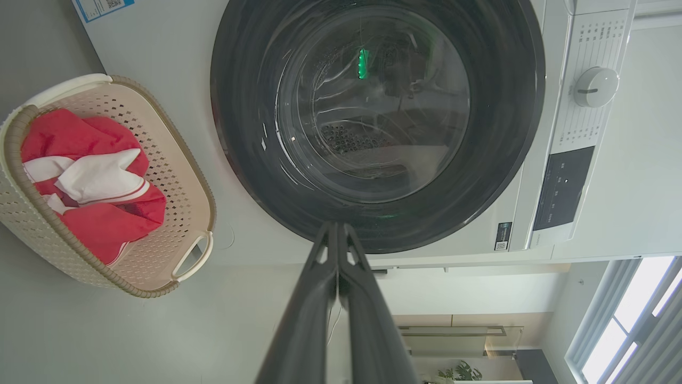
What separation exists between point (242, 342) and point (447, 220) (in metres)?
0.701

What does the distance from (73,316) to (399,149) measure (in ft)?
1.803

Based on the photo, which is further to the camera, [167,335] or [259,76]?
[167,335]

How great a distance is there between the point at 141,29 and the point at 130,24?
0.019 meters

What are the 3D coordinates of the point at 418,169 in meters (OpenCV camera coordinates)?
(0.133, -0.033, 0.442)

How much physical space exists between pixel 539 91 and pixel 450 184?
16.9 centimetres

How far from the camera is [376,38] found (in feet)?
1.247

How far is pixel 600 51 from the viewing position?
0.299m

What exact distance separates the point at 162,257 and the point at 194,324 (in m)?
0.265

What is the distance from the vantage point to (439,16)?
33.7cm

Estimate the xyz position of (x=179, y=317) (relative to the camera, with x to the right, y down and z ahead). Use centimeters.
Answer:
(-33.9, 27.0, 55.1)

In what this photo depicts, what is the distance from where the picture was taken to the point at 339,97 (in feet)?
1.418

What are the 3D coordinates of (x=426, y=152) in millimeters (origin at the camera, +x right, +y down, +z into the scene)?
(143, -60, 432)

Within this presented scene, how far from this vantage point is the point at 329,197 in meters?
0.451

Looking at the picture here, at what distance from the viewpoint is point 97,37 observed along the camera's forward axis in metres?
0.385

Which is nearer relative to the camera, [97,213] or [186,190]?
[97,213]

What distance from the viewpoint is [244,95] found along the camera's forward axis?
37.6 centimetres

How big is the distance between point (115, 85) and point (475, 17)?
1.508ft

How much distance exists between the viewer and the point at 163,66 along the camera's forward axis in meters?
0.394

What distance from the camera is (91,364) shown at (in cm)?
37.1
